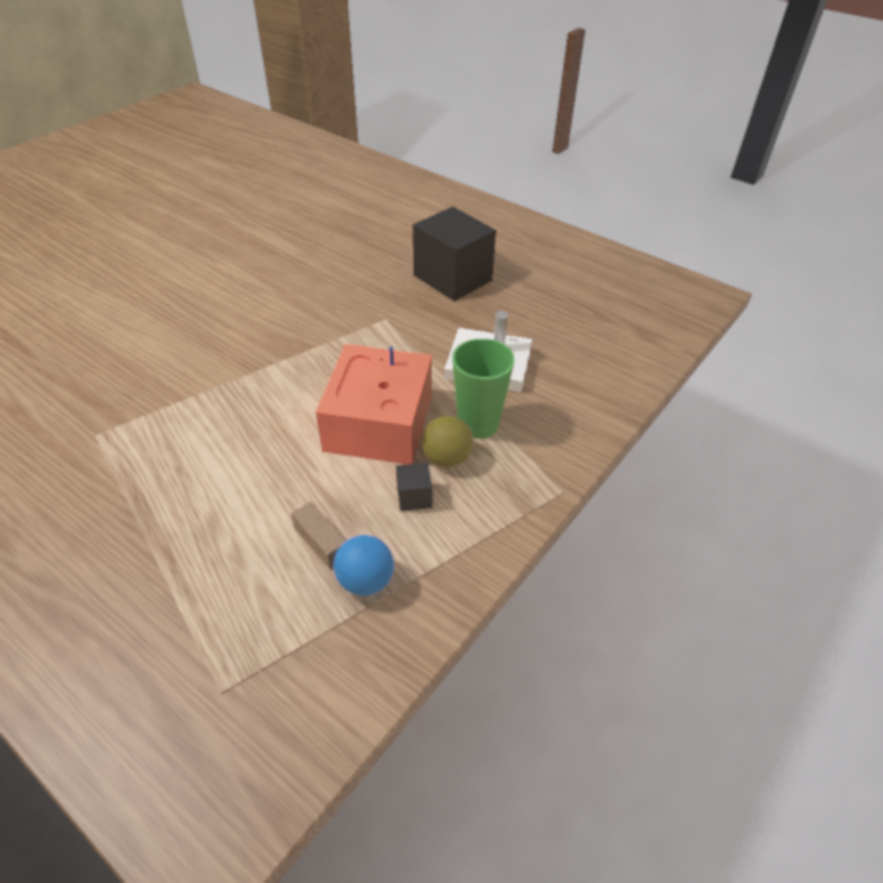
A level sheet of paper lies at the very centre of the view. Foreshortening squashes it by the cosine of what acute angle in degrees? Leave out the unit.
43

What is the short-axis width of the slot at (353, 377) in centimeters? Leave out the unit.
2.6

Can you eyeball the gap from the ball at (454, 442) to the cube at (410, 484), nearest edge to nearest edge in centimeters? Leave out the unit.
1.3

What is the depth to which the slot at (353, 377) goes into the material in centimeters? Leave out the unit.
0.4

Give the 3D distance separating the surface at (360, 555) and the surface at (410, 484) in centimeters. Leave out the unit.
11.1

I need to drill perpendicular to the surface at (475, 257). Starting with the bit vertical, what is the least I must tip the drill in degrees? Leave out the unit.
90

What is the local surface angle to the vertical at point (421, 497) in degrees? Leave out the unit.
1

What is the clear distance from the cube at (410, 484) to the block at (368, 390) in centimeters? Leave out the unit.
2.8

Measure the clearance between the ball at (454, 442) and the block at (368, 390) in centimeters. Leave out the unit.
0.8

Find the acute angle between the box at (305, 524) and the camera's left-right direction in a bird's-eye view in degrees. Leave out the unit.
50

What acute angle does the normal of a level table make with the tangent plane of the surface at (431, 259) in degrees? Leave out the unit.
0

